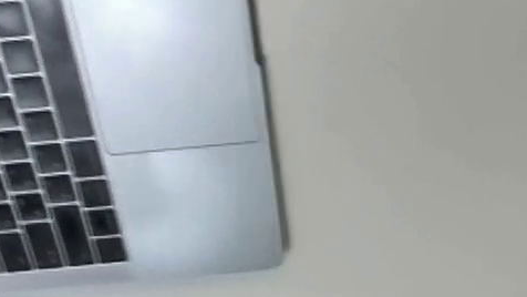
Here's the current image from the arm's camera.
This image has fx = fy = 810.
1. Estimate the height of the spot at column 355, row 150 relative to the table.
0.0 centimeters
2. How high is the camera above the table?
42.8 centimeters
